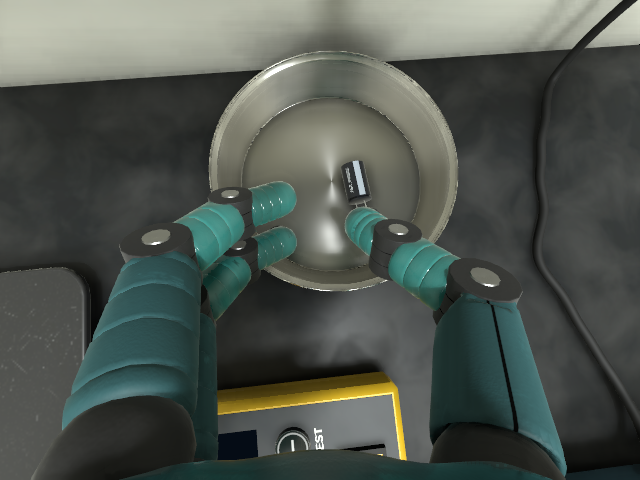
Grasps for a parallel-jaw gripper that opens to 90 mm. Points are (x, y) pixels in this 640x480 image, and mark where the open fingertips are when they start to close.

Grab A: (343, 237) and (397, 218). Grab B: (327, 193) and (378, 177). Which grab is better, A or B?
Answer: B

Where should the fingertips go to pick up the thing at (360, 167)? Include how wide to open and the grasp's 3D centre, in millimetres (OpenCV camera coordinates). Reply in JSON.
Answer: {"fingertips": [[327, 192], [379, 181]], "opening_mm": 38, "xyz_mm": [23, -37, 188]}

